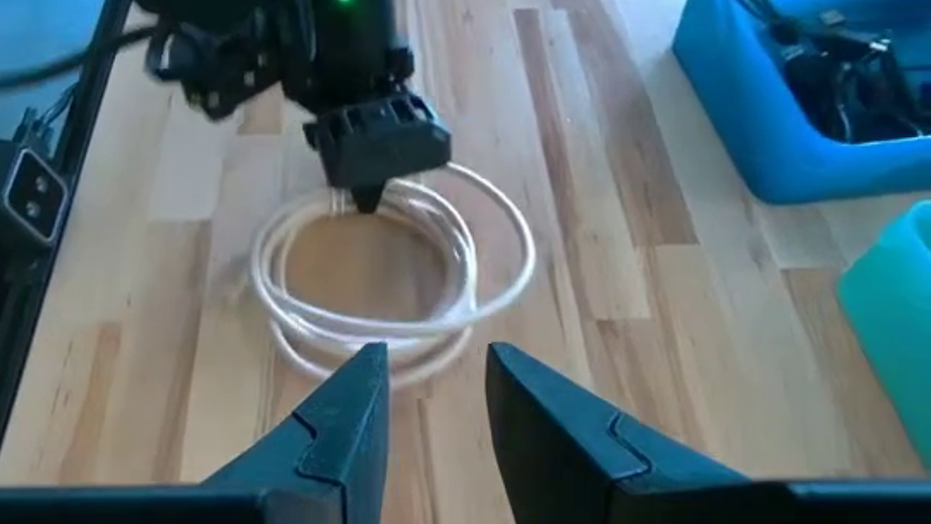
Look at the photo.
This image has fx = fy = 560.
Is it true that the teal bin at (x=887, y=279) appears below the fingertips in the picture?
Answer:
no
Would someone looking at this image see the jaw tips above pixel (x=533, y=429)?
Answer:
yes
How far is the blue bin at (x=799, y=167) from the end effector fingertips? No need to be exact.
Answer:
13 in
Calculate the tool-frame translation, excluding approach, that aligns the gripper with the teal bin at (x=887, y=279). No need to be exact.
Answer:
right: 10 in; down: 2 in
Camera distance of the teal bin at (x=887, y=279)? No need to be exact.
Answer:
12 in
